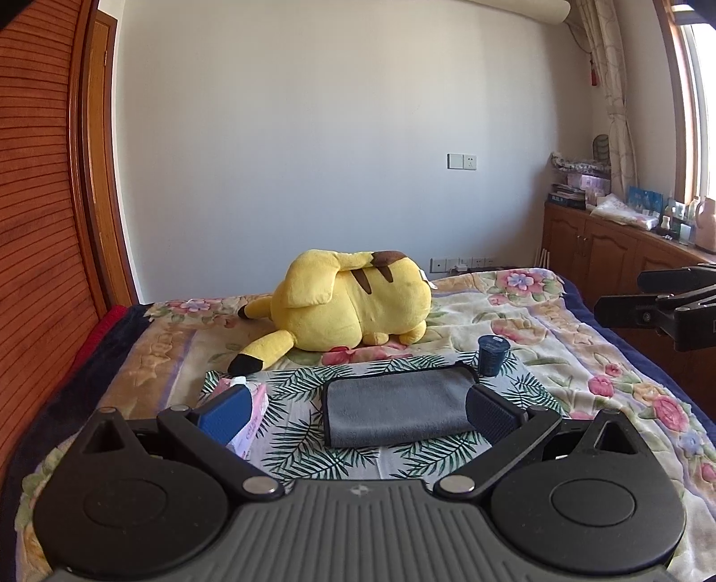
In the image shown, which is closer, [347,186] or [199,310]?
[199,310]

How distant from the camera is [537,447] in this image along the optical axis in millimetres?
72

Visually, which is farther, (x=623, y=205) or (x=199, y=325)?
(x=623, y=205)

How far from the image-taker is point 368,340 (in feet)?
2.485

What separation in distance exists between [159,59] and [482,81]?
168.7cm

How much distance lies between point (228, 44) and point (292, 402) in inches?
65.27

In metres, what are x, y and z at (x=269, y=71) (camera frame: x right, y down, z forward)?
(-0.437, -1.134, 1.243)

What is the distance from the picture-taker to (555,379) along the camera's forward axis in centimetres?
61.1

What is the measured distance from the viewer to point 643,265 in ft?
3.282

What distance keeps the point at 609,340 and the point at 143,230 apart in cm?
206.0

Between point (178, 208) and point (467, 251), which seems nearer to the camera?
point (178, 208)

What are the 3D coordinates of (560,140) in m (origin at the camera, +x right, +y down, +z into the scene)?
(1.162, -0.989, 1.503)

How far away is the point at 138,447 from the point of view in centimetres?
6.5

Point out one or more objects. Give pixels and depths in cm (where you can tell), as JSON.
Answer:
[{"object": "yellow plush toy", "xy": [354, 307], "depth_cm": 72.8}, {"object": "grey towel", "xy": [396, 405], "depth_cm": 53.1}, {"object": "small dark blue cup", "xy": [492, 356], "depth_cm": 58.6}, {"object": "pink tissue pack", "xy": [255, 419]}]

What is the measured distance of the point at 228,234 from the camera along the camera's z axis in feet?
5.147

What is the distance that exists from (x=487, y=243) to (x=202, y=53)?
1.839 m

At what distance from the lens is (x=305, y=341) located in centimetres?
70.3

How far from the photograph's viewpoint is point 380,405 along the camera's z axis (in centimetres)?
53.6
